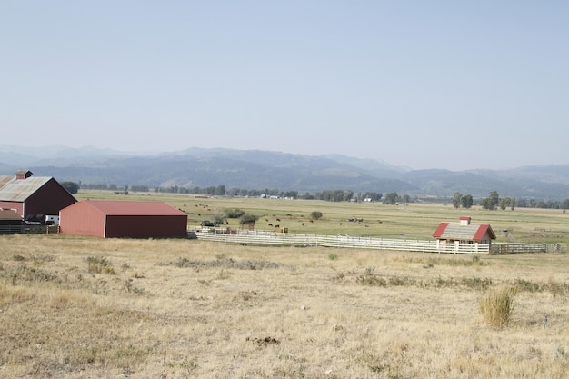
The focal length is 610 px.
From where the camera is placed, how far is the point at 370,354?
14.5 metres

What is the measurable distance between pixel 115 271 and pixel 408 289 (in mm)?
14594

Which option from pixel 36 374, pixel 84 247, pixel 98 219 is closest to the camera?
pixel 36 374

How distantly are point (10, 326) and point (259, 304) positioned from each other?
29.3 ft

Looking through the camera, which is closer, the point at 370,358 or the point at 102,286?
the point at 370,358

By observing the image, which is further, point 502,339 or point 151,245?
point 151,245

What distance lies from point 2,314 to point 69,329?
103 inches

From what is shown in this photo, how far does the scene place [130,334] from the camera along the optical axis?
15906 millimetres

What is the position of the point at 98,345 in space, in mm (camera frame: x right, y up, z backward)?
(-4408, -3707, -14492)

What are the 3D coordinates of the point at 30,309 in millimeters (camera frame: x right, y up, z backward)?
(-7548, -3565, -18156)

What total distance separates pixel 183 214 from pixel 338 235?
18041 mm

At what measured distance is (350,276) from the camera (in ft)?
110

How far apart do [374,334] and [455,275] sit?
20570 mm

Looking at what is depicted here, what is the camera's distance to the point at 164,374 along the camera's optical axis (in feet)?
40.6

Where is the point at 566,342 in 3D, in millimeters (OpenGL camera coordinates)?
(7562, -4092, -16375)

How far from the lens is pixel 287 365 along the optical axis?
1335cm

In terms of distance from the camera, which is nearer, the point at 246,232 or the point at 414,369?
the point at 414,369

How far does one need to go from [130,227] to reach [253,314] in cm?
4333

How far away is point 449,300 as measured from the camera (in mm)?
25250

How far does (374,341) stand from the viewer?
16078mm

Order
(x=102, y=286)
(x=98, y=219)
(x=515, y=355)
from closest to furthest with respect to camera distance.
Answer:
1. (x=515, y=355)
2. (x=102, y=286)
3. (x=98, y=219)

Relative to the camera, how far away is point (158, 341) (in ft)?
51.0

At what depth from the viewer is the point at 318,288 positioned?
27703 mm
